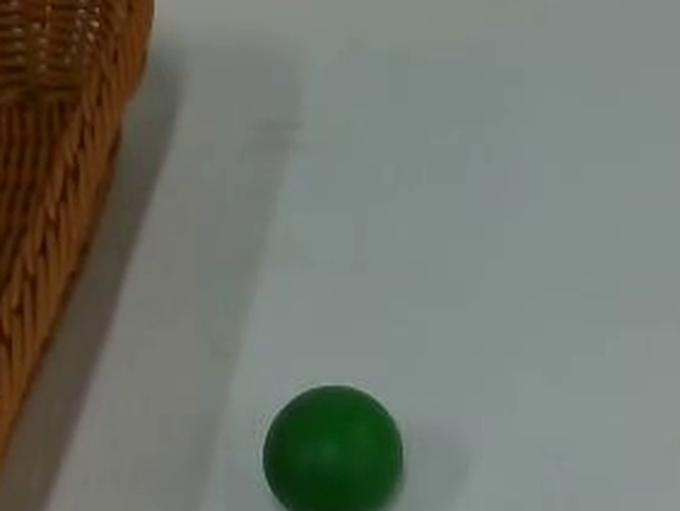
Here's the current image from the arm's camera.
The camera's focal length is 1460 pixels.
### The spot at pixel (326, 100) is it farther from camera than the spot at pixel (374, 408)?
(A) Yes
(B) No
(A)

### what is distance of the spot at pixel (394, 174) to the camera
(A) 23.0 cm
(B) 59.3 cm
(C) 37.0 cm
(D) 14.3 cm
(B)

### Give an estimate of the distance between the spot at pixel (230, 406) and the spot at pixel (326, 100).
(A) 4.0 cm
(B) 8.3 cm
(C) 2.0 cm
(D) 17.1 cm
(D)

